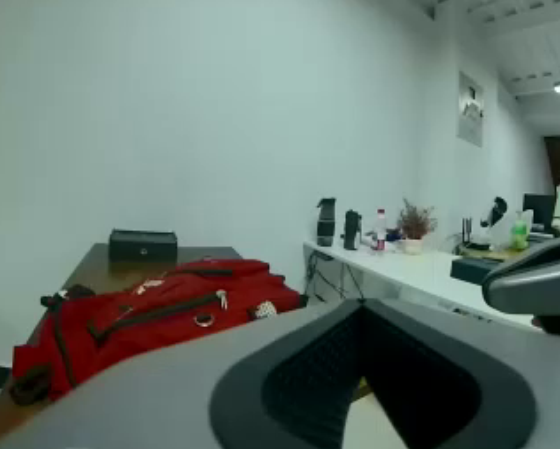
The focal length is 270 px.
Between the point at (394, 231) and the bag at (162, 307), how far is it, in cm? ~132.4 cm.
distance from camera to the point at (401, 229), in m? ~1.274 m.
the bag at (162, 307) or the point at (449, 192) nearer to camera The bag at (162, 307).
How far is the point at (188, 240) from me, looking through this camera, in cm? ~122.4 cm.
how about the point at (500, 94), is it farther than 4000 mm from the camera No.
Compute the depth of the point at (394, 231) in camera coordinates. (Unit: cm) ~146.2 cm.
